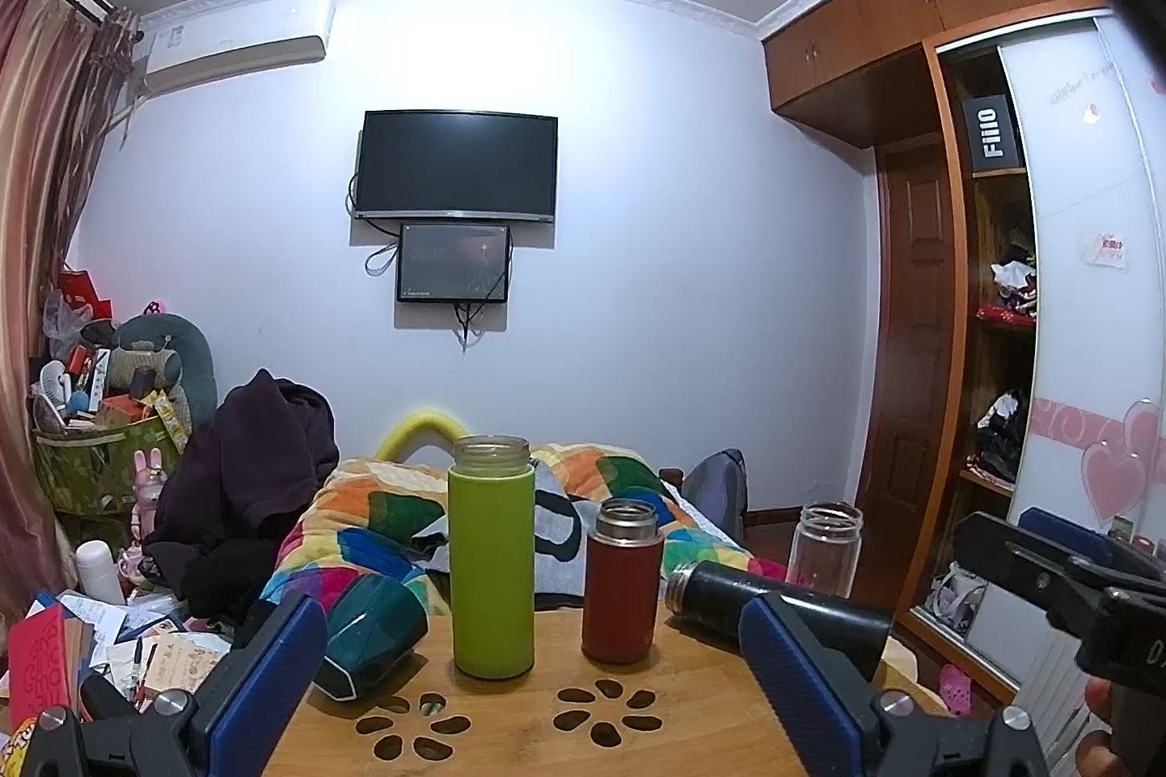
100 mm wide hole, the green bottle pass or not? Yes.
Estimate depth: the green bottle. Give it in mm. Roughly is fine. I'd estimate 324 mm.
